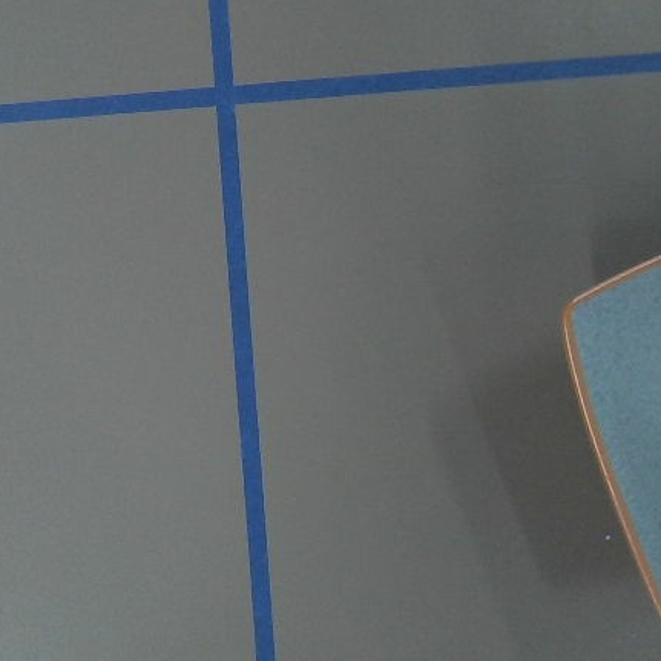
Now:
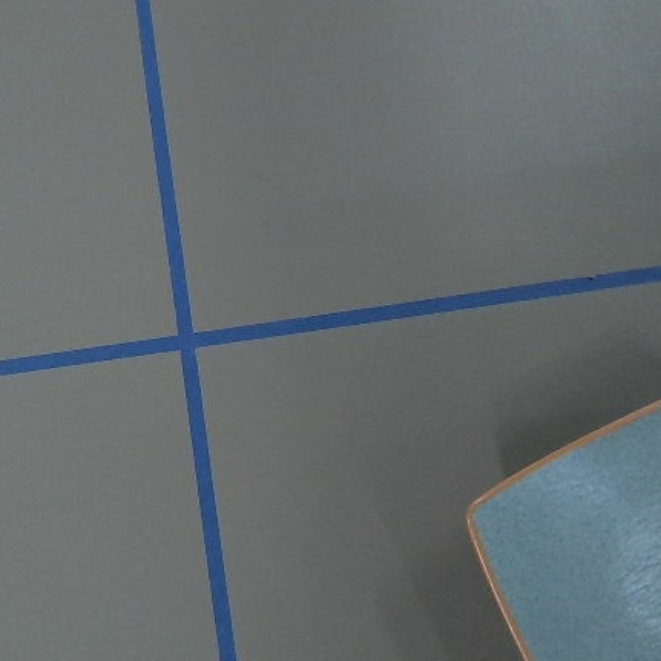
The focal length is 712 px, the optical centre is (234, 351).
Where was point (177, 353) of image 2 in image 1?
[212, 109]
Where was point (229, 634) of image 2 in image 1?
[253, 441]
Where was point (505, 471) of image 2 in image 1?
[600, 275]
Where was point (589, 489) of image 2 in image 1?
out of view
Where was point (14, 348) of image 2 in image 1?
[11, 90]
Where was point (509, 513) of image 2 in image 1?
[613, 316]
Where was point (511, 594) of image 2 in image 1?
[600, 411]
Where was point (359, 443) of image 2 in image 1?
[425, 235]
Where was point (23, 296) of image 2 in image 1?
[23, 23]
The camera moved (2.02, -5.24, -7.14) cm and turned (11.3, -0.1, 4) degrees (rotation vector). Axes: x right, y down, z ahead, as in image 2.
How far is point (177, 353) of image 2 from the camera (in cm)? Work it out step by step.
Same point in image 1: (212, 109)
Lens distortion: small
Without the rotation = (212, 109) rotated by (-11.3, 0.1, -4) degrees = (203, 259)
Disparity in y = 259 − 353 = -94 px
Pixels from centre = 259 − 351 = -92 px
Depth = (focal length × move down − pixels from centre × move ahead) / disparity = (712 × (-5.24) − (-92) × (-7.14)) / (-94) = (-3730.88 − 656.88) / (-94) = -4387.76 / (-94) = 46.7 cm
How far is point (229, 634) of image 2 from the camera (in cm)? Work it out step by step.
Same point in image 1: (253, 441)
Lens distortion: small
Without the rotation = (253, 441) rotated by (-11.3, 0.1, -4) degrees = (267, 587)
Disparity in y = 587 − 634 = -47 px
Pixels from centre = 587 − 351 = 236 px
Depth = (focal length × move down − pixels from centre × move ahead) / disparity = (712 × (-5.24) − 236 × (-7.14)) / (-47) = (-3730.88 − (-1685.04)) / (-47) = -2045.84 / (-47) = 43.5 cm
